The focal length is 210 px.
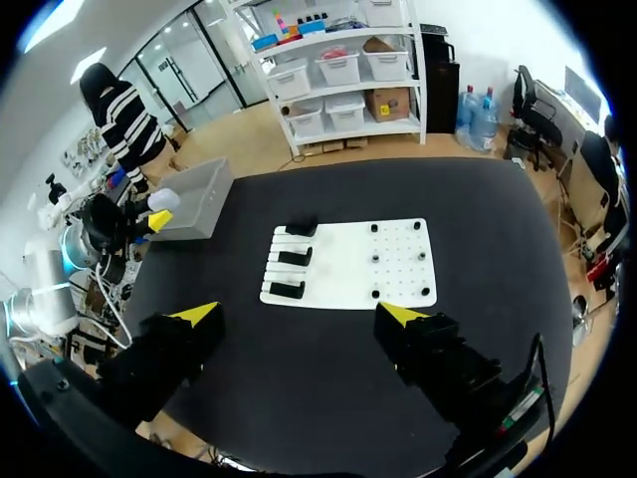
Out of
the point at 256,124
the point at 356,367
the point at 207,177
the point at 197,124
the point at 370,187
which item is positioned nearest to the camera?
the point at 356,367

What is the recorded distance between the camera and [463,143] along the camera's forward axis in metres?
1.310

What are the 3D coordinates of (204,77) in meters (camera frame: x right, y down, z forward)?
(-1.736, -2.653, 2.556)

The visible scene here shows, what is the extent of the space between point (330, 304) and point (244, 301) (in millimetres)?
165

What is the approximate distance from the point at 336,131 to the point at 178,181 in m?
1.335

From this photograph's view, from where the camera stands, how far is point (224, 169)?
54.2cm

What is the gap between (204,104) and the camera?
3.027 meters

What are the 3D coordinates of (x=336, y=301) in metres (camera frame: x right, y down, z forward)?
(0.049, 0.109, 0.319)

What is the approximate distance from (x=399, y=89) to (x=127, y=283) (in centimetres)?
303.5

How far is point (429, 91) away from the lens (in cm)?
116.0

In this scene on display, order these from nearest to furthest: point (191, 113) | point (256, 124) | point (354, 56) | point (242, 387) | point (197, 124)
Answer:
point (242, 387)
point (354, 56)
point (256, 124)
point (191, 113)
point (197, 124)

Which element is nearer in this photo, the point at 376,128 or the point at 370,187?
the point at 370,187

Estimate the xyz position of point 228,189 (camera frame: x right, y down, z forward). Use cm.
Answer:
(-22.3, -12.2, 56.8)

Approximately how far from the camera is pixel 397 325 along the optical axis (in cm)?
7.7

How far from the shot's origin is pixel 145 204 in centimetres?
27.6

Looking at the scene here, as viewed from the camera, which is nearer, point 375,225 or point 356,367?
point 356,367

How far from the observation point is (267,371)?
28.6 centimetres

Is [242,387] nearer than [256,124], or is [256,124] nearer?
[242,387]

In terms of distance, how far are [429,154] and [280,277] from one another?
1.598 metres

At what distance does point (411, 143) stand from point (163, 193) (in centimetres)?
178.7

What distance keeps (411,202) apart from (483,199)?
0.171 metres

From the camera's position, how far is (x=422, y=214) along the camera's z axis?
1.156 feet

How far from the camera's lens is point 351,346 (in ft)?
0.907
